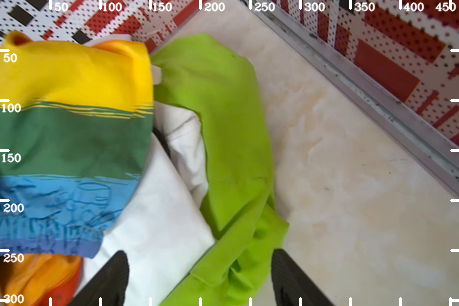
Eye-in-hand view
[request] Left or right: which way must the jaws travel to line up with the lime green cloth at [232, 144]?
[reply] right
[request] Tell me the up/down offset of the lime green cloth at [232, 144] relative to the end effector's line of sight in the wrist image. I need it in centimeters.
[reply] 0.7 up
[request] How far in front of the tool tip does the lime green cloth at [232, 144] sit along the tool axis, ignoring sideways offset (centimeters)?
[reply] 10.1
